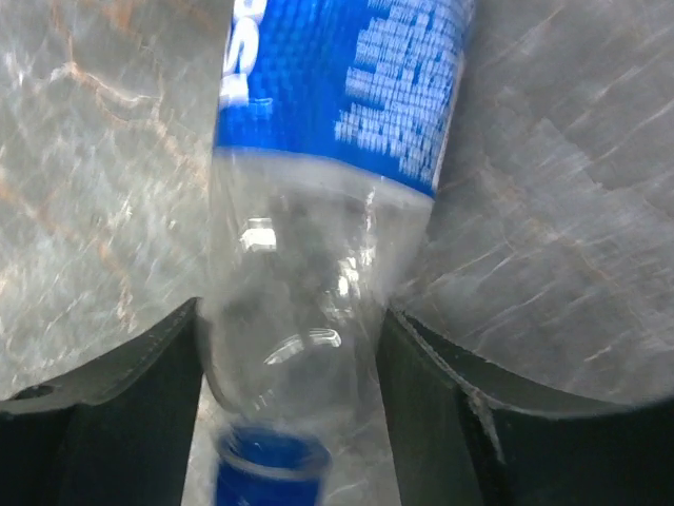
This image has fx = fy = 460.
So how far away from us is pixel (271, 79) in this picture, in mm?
Looks like 98 mm.

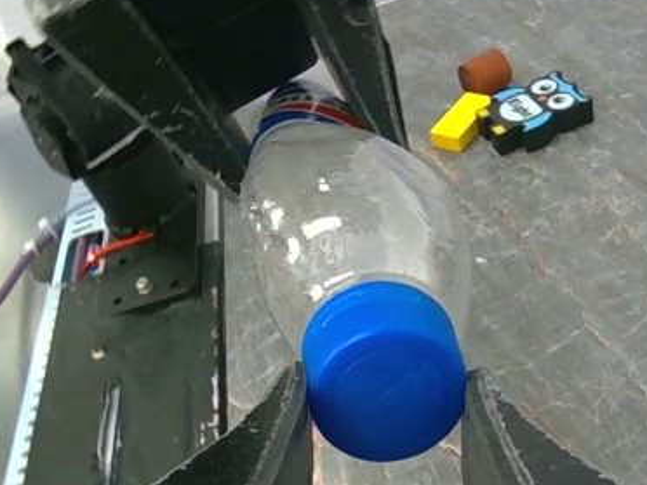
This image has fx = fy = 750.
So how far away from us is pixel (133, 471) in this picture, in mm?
Looks like 406 mm.

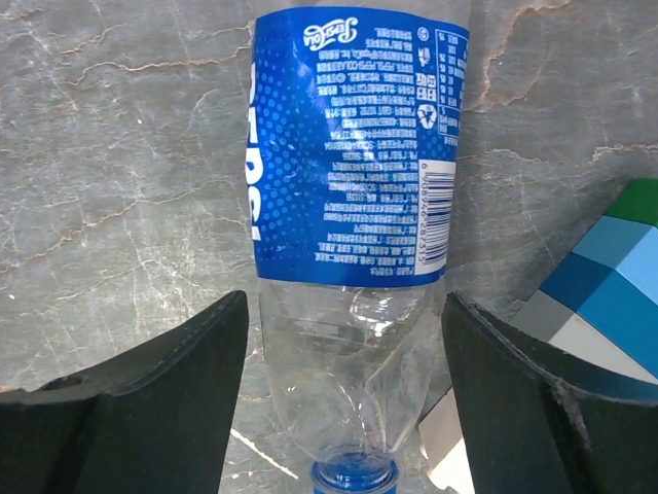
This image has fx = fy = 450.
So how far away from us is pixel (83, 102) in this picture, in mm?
Looks like 175 mm.

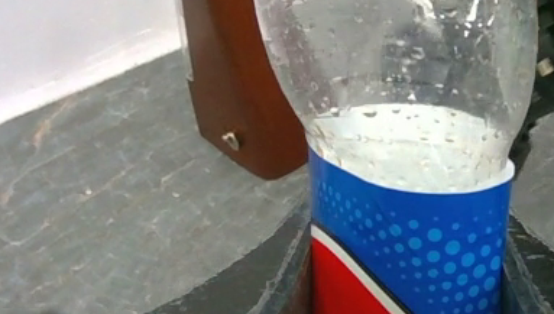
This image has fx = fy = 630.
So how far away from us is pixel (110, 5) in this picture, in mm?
Looks like 678 mm.

